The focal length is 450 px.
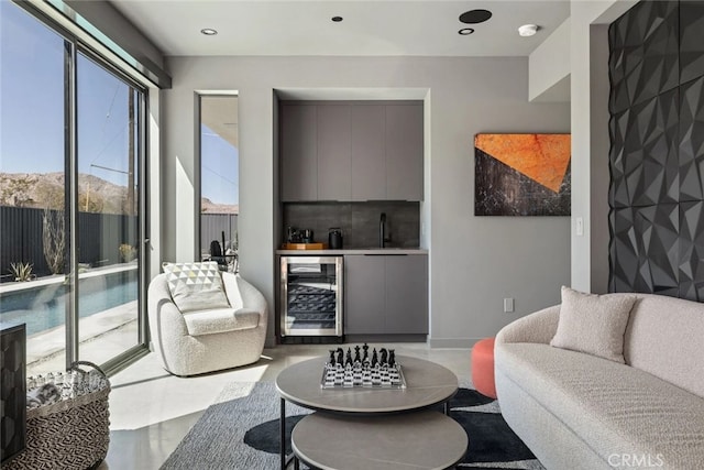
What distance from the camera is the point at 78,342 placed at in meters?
3.20

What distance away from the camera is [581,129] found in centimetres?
309

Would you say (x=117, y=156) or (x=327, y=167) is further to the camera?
(x=327, y=167)

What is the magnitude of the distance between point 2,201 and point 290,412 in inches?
78.8

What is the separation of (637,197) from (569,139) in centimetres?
185

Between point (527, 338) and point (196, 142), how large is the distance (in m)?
3.40

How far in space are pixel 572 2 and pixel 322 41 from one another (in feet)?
6.44

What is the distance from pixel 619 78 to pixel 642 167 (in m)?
0.64

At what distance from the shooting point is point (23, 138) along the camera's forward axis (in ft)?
8.67

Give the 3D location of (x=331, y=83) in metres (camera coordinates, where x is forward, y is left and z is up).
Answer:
(4.35, 0.19, 1.45)

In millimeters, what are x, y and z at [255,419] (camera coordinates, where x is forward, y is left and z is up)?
(2670, 565, -1084)

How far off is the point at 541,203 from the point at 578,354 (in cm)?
229

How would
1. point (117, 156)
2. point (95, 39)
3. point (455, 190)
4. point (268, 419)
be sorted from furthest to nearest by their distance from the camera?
point (455, 190)
point (117, 156)
point (95, 39)
point (268, 419)

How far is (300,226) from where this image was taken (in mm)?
5047

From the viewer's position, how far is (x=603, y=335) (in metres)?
2.37

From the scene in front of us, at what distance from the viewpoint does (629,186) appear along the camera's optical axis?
9.04 ft

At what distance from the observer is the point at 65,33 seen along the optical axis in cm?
300

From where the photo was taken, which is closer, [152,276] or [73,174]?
[73,174]

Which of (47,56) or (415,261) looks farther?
(415,261)

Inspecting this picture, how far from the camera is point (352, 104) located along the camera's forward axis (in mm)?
4746

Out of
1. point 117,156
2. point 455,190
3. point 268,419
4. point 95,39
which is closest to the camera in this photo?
point 268,419

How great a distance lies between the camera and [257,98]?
434 centimetres

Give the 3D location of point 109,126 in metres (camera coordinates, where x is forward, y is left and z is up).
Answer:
(3.62, 1.93, 0.87)
